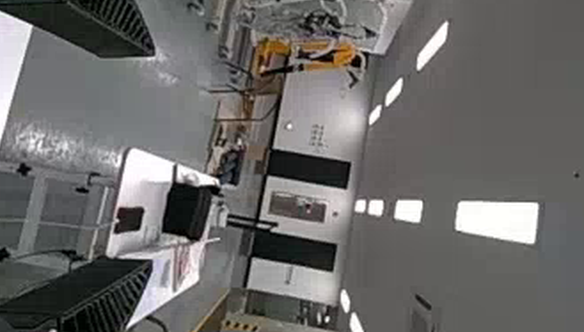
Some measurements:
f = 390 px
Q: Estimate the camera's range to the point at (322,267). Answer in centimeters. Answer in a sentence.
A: From the lens, the point at (322,267) is about 874.7 cm away.
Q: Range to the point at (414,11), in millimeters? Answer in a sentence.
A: Seen from the camera, the point at (414,11) lies at a depth of 6540 mm.
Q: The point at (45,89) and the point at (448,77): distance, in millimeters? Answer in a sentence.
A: The straight-line distance between the point at (45,89) and the point at (448,77) is 4069 mm.
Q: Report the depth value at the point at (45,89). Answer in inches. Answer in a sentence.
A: The z-distance from the camera to the point at (45,89) is 67.8 in.
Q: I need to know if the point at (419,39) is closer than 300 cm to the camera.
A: no
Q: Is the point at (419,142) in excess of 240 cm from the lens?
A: yes
